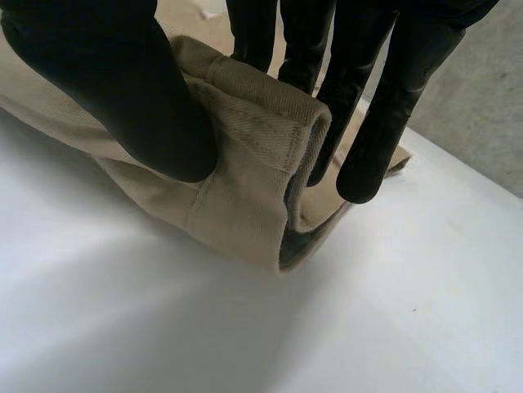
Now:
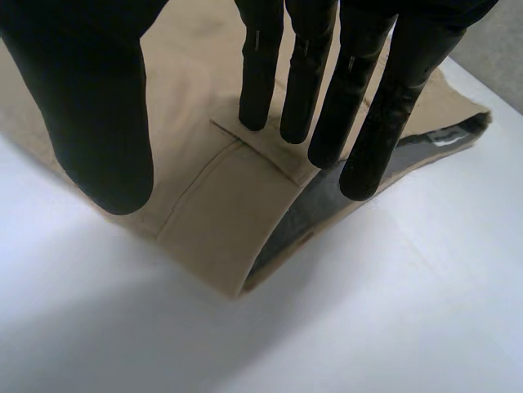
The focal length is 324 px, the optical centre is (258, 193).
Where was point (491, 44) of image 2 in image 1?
[458, 121]
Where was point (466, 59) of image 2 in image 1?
[436, 135]
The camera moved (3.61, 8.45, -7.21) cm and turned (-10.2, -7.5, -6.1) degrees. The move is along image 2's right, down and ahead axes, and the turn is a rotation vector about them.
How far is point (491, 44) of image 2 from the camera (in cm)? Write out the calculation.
In image 1: (458, 121)
Lens distortion: small
Corrected for the turn = (458, 121) rotated by (10.2, 7.5, 6.1) degrees = (547, 75)
Parallax in x = 547 − 491 = 56 px
Pixels from centre = 547 − 258 = 289 px
Depth = (focal length × move right − pixels from centre × move ahead) ÷ parallax = (324 × 3.61 − 289 × (-7.21)) ÷ 56 = (1169.64 − (-2083.69)) ÷ 56 = 3253.33 ÷ 56 = 58.1 cm
